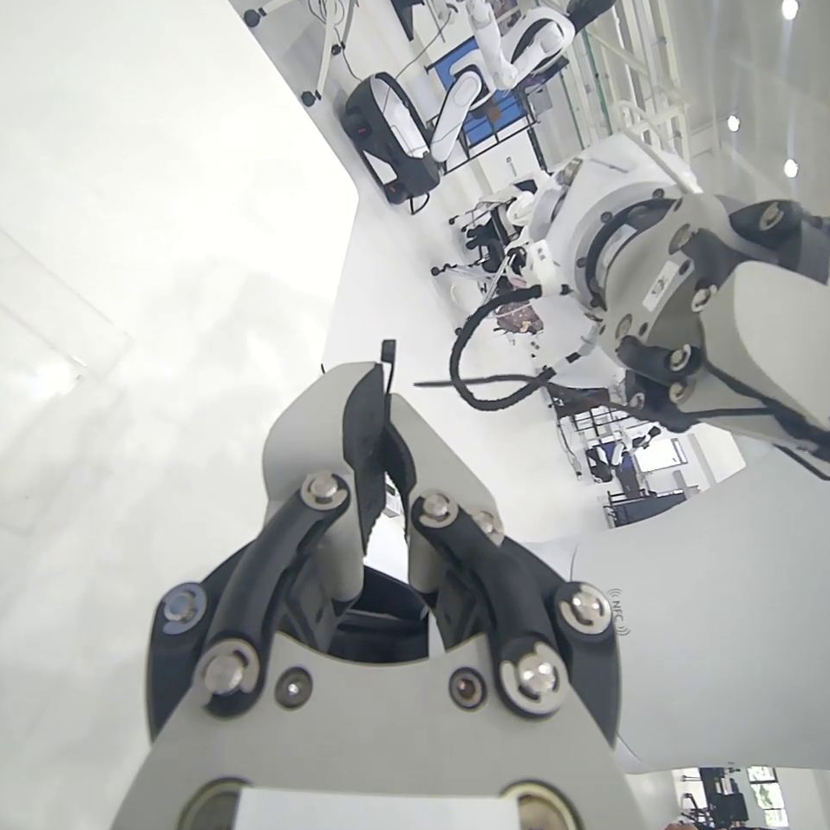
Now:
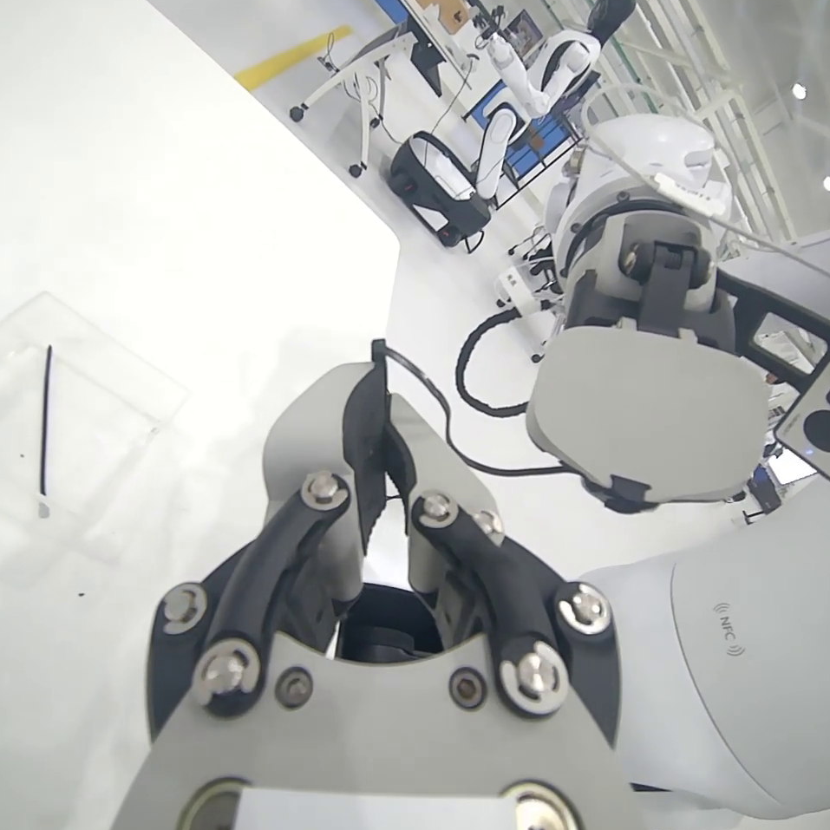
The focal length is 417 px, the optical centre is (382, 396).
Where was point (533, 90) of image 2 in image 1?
[504, 60]
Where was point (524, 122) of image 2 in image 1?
[488, 91]
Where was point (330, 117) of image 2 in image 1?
[288, 31]
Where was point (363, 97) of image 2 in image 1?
[329, 20]
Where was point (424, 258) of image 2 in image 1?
[369, 211]
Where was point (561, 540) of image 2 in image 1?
hidden
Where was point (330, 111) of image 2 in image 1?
[289, 24]
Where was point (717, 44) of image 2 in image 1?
[676, 59]
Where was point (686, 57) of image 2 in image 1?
[644, 64]
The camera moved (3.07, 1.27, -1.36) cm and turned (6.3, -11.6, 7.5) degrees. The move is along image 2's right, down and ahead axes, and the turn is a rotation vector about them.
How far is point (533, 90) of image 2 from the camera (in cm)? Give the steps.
In image 1: (504, 60)
Lens distortion: too large to triangulate
Estimated depth ≈ 205.5 cm
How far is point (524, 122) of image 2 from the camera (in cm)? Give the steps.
In image 1: (488, 91)
Lens distortion: too large to triangulate
Estimated depth ≈ 234.9 cm
